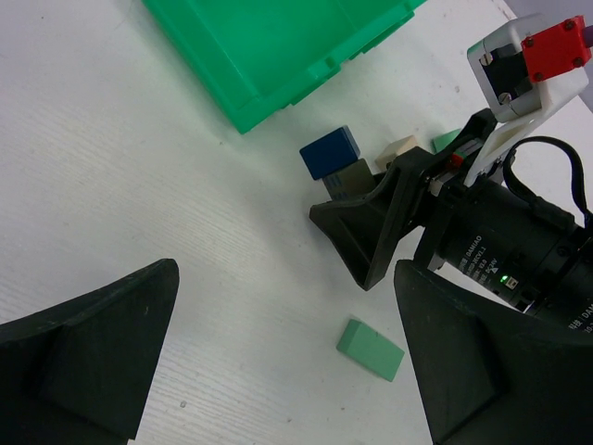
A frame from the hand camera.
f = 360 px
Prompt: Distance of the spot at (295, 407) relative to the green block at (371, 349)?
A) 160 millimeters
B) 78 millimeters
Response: B

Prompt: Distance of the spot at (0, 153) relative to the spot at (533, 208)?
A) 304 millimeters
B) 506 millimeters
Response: A

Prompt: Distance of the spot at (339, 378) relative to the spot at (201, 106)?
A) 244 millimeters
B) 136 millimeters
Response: A

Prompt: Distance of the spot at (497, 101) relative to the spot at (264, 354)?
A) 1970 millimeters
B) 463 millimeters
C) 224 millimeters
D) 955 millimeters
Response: C

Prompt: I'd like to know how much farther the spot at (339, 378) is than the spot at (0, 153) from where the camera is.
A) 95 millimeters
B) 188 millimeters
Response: A

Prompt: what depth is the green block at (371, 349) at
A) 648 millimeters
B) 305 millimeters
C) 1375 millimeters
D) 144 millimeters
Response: B

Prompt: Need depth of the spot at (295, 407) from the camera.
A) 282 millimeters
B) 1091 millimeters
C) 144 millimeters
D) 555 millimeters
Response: A

